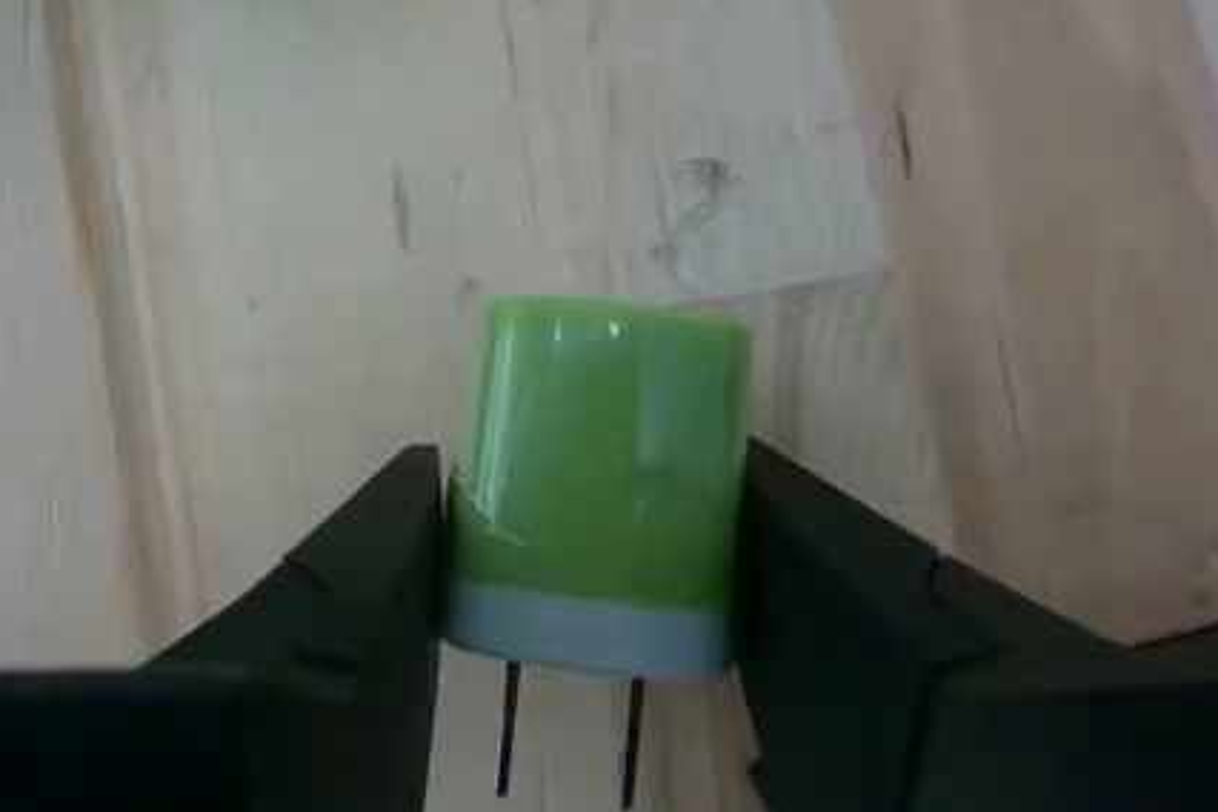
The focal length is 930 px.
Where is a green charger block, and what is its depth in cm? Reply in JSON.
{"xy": [598, 481], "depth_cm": 8.2}
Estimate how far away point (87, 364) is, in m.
0.118
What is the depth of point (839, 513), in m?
0.084
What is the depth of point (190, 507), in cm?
11.4
